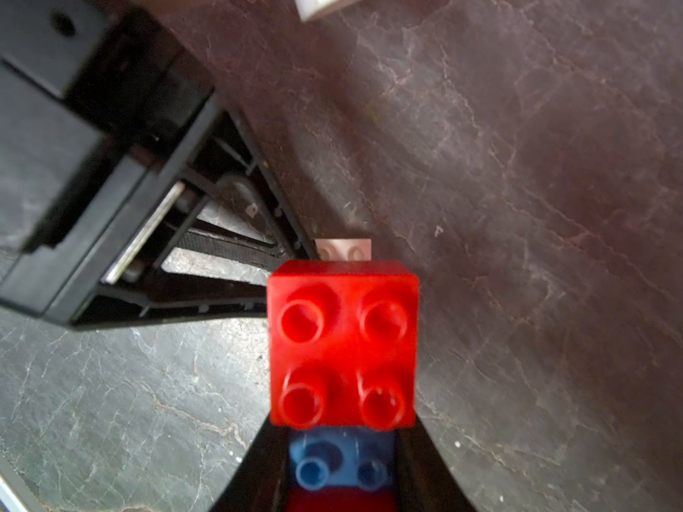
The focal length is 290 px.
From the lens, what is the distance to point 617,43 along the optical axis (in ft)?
0.496

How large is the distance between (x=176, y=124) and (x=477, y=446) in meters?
0.201

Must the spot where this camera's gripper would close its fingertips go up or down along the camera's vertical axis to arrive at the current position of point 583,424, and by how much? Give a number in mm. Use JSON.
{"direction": "down", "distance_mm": 39}

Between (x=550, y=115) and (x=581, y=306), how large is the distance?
97 millimetres

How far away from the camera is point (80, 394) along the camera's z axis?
0.171 meters

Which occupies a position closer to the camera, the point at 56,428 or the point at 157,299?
the point at 157,299

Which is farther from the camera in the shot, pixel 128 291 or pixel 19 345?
pixel 19 345

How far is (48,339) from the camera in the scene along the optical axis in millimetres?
169

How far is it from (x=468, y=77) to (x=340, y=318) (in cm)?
15.3

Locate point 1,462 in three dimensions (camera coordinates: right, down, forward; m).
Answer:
(-0.210, 0.119, 0.175)

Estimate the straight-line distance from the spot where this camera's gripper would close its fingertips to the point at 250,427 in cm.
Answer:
10.0

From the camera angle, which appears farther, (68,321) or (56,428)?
(56,428)

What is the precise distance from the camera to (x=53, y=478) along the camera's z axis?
17.5 centimetres

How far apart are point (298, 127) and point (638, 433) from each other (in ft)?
0.804

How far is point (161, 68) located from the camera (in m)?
0.066

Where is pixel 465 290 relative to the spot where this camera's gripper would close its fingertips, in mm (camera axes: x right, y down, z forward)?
(70, -31, 65)

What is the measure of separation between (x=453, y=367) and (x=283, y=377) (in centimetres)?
13.1

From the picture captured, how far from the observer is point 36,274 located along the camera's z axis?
0.062m

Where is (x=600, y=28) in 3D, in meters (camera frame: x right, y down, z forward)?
(0.134, -0.110, 0.151)

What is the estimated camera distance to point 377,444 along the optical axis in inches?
2.90

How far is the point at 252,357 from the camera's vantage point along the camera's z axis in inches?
6.56

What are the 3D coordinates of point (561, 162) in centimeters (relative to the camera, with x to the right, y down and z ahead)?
(11.7, -4.6, 15.6)

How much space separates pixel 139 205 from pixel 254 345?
0.118 meters

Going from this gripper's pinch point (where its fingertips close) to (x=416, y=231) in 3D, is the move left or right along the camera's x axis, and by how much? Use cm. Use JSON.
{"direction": "right", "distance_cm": 4.3}

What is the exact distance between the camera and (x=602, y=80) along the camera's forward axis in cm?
15.3
